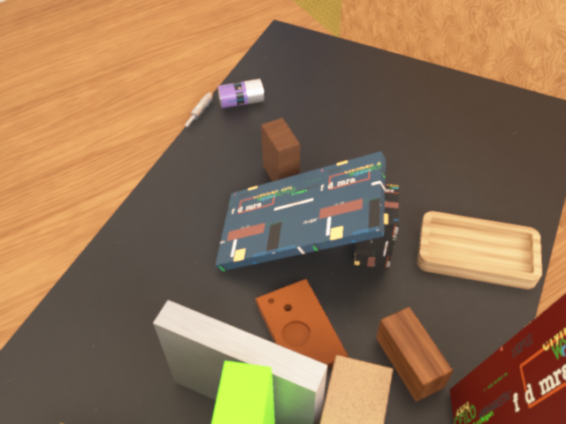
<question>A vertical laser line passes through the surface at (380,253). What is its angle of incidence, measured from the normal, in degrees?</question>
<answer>90</answer>
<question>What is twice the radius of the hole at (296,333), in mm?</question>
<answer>25</answer>
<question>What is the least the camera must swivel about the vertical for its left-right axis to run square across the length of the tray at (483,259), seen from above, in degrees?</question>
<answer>77</answer>
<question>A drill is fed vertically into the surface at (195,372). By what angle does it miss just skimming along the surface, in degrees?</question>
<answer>0</answer>
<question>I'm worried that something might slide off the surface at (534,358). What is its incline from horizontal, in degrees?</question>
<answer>76</answer>
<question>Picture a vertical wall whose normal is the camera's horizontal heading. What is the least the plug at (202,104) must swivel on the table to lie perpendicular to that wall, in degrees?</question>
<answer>25</answer>
